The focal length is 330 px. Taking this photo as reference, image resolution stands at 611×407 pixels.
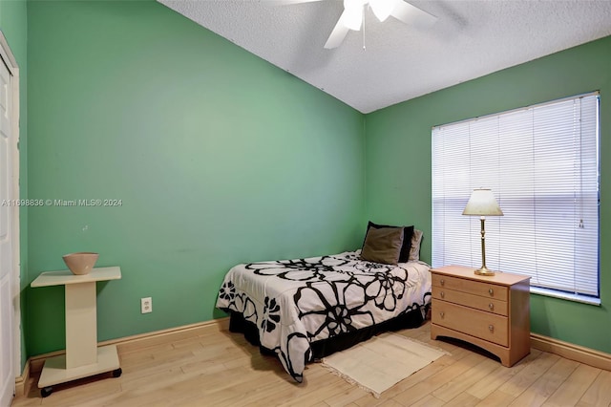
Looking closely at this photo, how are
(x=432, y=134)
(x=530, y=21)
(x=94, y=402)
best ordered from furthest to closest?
(x=432, y=134) → (x=530, y=21) → (x=94, y=402)

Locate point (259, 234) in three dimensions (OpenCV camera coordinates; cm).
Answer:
(-46, 31, 324)

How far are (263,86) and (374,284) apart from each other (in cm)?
218

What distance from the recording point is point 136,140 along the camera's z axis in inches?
103

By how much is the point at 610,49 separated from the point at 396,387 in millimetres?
2698

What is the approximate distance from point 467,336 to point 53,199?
10.6 ft

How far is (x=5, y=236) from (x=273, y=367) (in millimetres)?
1776

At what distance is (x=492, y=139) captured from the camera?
9.49 feet

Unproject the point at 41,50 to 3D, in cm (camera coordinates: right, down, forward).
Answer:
(-186, -108, 229)

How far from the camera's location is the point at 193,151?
288 centimetres

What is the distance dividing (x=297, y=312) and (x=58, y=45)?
2.55 m

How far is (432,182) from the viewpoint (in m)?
3.40

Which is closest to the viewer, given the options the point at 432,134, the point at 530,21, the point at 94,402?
the point at 94,402

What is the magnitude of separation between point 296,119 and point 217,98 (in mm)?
888

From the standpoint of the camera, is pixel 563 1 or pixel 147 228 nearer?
pixel 563 1

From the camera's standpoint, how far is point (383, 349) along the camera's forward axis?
8.30ft

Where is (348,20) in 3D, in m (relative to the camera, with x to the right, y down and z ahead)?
(0.27, -1.14, 2.02)

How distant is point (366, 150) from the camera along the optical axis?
4.14m

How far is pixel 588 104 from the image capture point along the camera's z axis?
235 cm

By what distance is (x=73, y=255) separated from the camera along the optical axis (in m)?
2.08

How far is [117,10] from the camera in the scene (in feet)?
8.38

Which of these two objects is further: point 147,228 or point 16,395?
point 147,228
